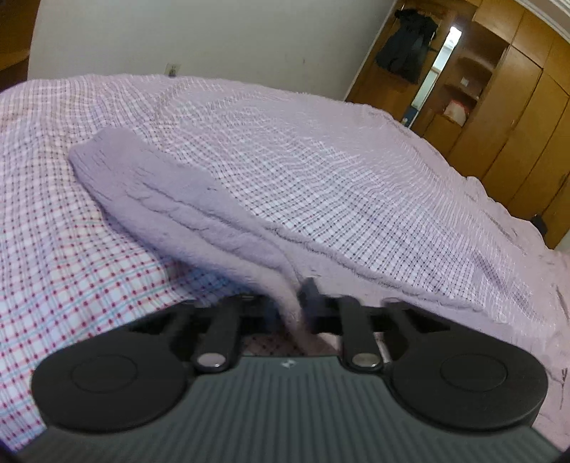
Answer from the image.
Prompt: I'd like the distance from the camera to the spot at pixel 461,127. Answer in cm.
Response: 210.0 cm

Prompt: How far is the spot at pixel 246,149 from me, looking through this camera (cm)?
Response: 28.7 cm

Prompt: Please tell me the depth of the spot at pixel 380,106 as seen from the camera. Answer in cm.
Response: 275.4 cm

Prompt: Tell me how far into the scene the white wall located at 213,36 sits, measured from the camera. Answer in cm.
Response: 120.7 cm

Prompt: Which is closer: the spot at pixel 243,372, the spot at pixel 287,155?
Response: the spot at pixel 243,372

